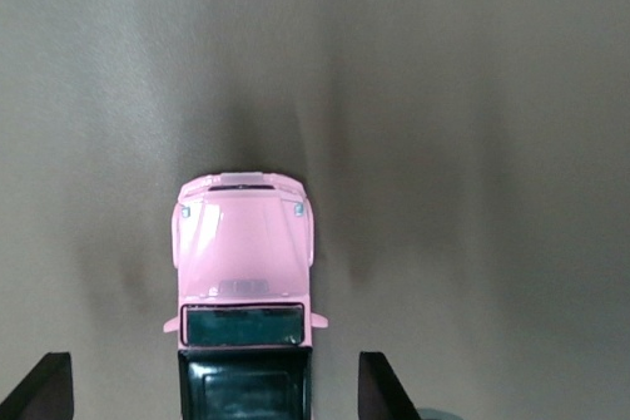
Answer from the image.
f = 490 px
end effector tip to the pink jeep toy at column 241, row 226 distance (centimetres): 5
